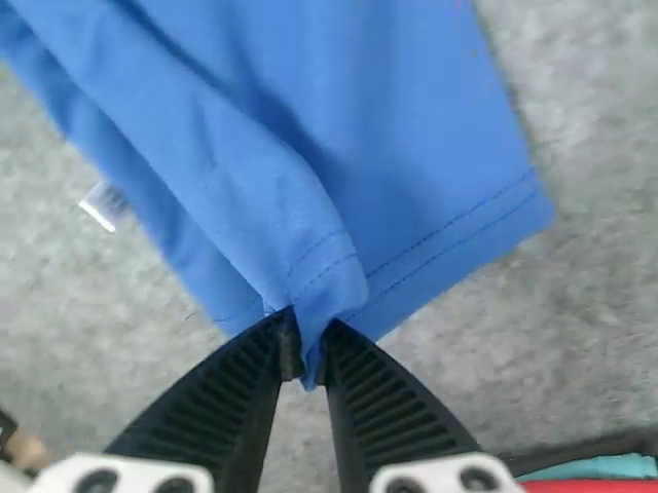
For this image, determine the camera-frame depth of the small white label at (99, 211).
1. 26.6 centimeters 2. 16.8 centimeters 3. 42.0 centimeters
2.

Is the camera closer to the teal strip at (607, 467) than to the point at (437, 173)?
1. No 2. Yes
1.

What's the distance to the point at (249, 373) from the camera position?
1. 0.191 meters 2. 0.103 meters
2.

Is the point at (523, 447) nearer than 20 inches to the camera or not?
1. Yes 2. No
1.

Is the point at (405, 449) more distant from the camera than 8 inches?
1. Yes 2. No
2.

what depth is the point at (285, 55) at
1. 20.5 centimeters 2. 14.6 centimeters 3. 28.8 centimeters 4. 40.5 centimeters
2.

